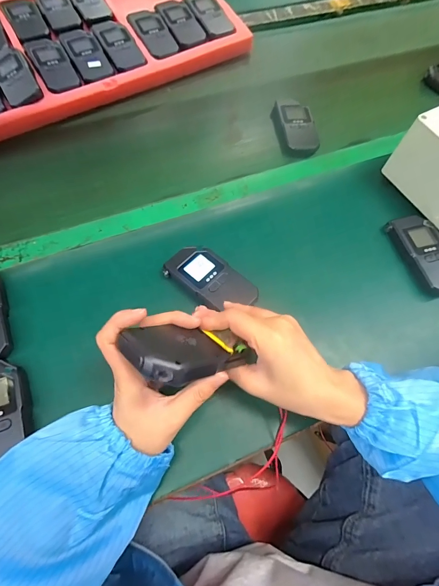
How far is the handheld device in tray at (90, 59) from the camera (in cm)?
53.2
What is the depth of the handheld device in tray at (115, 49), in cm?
54.6
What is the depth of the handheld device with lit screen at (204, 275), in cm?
39.1
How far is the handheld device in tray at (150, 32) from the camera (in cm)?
56.0
